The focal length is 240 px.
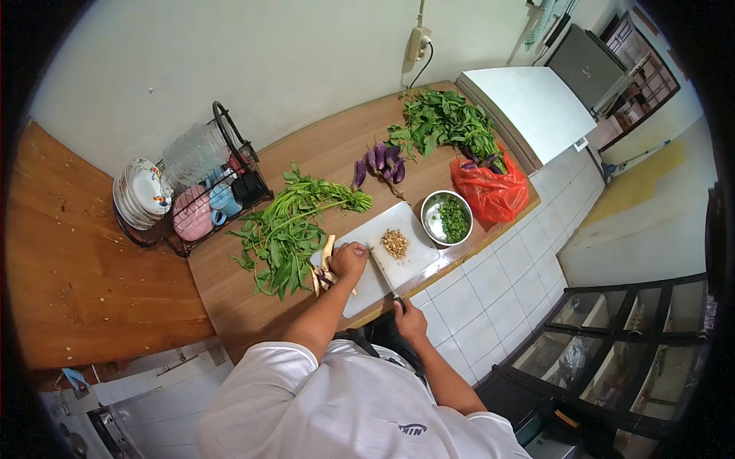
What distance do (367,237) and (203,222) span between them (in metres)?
0.56

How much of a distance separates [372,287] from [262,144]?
26.46 inches

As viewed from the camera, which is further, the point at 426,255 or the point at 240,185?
the point at 426,255

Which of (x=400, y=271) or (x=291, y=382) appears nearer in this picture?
(x=291, y=382)

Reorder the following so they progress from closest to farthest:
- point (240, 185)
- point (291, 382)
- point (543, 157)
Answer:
point (291, 382) → point (240, 185) → point (543, 157)

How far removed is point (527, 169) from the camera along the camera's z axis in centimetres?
84.7

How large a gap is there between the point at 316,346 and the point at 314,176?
0.58 metres

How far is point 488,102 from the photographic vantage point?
0.82 meters

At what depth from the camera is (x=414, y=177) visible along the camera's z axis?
2.605ft

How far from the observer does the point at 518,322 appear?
144.9 cm

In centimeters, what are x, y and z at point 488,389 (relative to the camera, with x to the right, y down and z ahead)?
(77.1, 92.8, 110.1)

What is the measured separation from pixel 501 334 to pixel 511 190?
124.2 cm

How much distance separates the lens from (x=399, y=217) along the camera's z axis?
768 mm

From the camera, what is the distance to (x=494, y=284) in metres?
1.50

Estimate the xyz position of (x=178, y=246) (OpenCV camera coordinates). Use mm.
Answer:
(-671, 21, 650)

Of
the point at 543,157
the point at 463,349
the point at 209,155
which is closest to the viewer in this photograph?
the point at 209,155

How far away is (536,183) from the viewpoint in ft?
5.53

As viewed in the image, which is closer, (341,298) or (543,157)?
(341,298)

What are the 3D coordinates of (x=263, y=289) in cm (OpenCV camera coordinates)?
(-32.8, 15.8, 70.1)

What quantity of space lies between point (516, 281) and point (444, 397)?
1.51m

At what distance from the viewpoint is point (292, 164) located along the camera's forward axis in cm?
79.2

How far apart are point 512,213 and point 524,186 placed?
0.391ft

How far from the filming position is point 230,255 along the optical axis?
715mm
